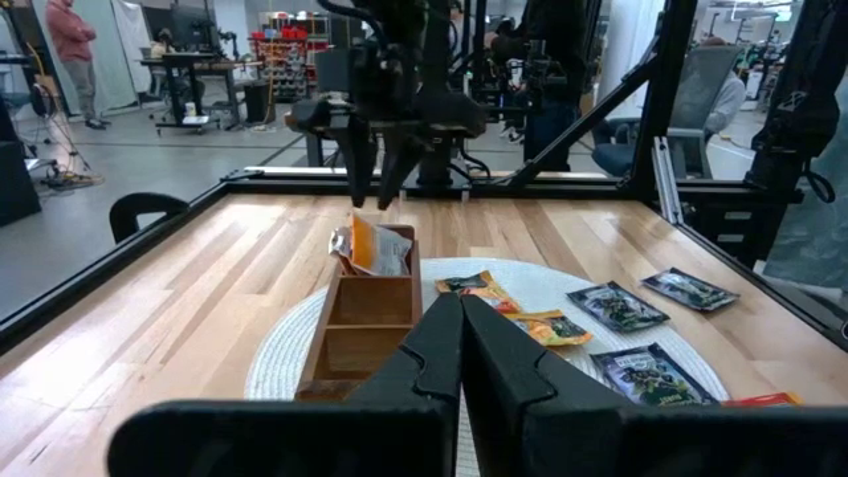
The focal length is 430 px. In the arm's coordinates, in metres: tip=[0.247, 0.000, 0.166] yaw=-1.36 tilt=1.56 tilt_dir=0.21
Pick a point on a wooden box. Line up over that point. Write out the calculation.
Wooden box: pixel (372, 304)
Spot straight below the gripper: below the image
Error right in the image ≈ -0.059 m
Error up in the image ≈ 0.242 m
Image right, in the arm's axes = (cos(yaw), sin(yaw)) = (cos(-1.36), sin(-1.36)) = (0.209, -0.978)
Image up, in the arm's axes = (-sin(yaw), cos(yaw)) = (0.978, 0.209)
Move = error right · image right + error up · image up = -0.059 · (0.209, -0.978) + 0.242 · (0.978, 0.209) = (0.224, 0.108) m
Goal = tip + move = (0.247, 0.000) + (0.224, 0.108) = (0.471, 0.108) m
Length of the move = √(0.224² + 0.108²) = 0.249 m
Lined up before the move (within 0.02 m)? 0.249 ≥ 0.02, so no
